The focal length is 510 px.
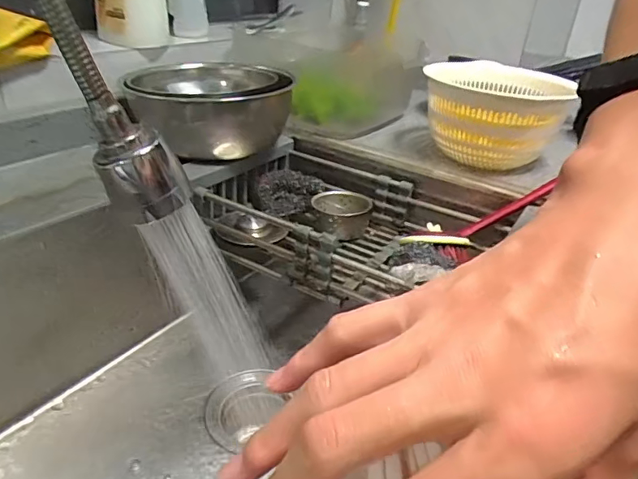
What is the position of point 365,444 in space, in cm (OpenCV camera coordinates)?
(1.4, 6.4, 15.8)

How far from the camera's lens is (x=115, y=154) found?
29.9cm

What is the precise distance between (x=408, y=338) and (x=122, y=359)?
457mm

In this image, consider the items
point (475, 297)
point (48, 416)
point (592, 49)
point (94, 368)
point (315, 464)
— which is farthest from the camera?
point (592, 49)

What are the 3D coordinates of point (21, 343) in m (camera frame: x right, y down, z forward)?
(-0.272, 0.094, 0.464)

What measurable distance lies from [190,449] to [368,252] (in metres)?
0.28

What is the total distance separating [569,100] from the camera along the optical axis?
0.58m

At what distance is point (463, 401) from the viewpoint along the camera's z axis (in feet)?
0.51

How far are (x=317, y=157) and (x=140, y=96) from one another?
241 millimetres

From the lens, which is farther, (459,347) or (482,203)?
(482,203)

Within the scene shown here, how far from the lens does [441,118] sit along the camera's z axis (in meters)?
0.63

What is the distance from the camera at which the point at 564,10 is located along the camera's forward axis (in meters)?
1.15

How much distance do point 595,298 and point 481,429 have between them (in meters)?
0.06

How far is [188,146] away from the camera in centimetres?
61.2

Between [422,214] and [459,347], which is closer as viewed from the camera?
[459,347]

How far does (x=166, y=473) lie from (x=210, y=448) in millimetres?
45

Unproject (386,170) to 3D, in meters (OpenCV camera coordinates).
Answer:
(0.086, -0.088, 0.643)

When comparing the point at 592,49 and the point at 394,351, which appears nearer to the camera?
the point at 394,351

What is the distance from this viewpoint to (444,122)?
63.0 cm

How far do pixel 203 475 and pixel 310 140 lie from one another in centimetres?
43.6

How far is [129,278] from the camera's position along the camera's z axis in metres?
0.54

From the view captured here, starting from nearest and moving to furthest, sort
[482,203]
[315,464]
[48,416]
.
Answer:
[315,464]
[48,416]
[482,203]

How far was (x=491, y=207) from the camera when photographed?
60.4 cm
